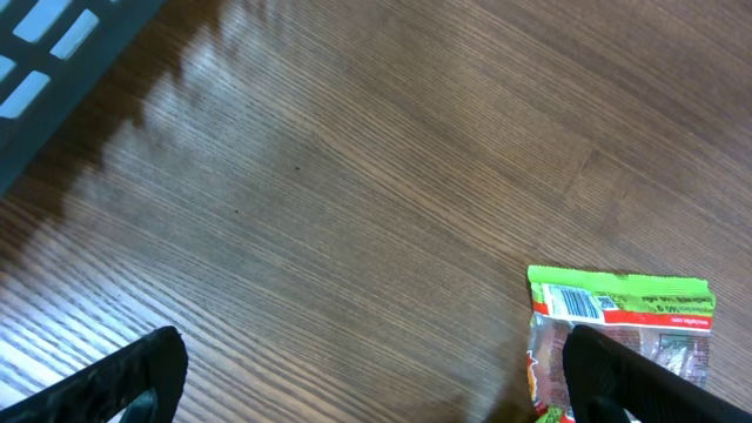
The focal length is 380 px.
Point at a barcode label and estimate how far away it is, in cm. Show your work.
Position in the image: (570, 301)
Endpoints: (547, 300), (599, 307)
Span in the image = √((599 - 547)² + (307 - 300)²) = 52 px
Actual span ≈ 3.7 cm
Distance from the camera = focal length × actual span / span in the image = 380 × 3.7 / 52 = 27.0 cm
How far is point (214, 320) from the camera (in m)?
0.235
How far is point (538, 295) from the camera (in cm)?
25.3
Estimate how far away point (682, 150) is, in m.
0.268
